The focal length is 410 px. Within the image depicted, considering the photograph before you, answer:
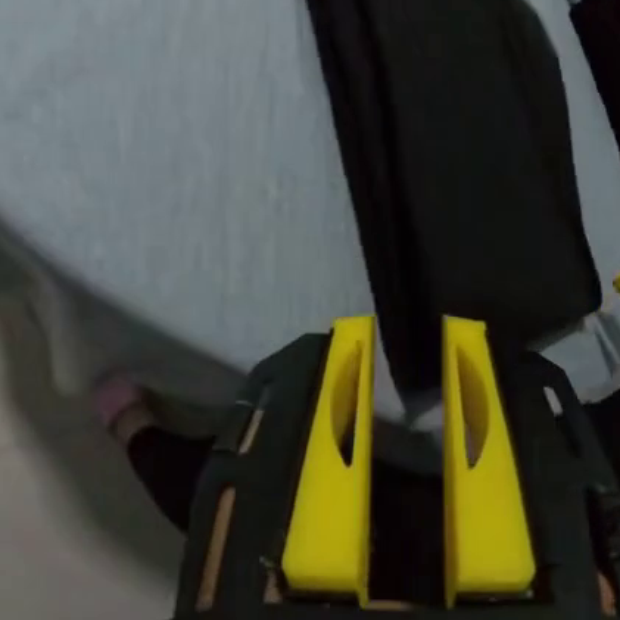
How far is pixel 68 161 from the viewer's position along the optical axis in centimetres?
14.7

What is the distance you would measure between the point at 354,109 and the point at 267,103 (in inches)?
2.31

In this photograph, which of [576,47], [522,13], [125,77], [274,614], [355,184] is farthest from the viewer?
[576,47]

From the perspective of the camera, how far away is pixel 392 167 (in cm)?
24.0

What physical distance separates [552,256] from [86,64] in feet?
1.187

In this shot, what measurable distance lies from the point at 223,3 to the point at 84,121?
0.332 ft

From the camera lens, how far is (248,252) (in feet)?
0.615

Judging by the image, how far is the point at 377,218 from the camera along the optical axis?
0.235 m

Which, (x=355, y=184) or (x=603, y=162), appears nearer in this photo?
(x=355, y=184)

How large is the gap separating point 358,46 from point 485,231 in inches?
6.05

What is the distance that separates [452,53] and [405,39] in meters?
0.054

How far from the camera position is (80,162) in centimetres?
14.9

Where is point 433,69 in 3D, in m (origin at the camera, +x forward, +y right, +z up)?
(0.264, 0.081, 0.176)

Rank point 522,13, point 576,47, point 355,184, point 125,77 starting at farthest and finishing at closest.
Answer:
point 576,47, point 522,13, point 355,184, point 125,77

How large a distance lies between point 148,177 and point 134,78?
0.048 meters

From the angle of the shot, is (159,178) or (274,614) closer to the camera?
(274,614)

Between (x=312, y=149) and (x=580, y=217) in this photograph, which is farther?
(x=580, y=217)

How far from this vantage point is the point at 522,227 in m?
0.301

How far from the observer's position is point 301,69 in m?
0.211

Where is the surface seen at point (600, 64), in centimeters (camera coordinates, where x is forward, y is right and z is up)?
(52.4, 47.1, 44.2)

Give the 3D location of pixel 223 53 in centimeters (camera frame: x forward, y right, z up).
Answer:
(18.6, -4.8, 12.6)

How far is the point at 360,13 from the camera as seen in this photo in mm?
235

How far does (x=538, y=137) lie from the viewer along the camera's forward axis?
337 millimetres
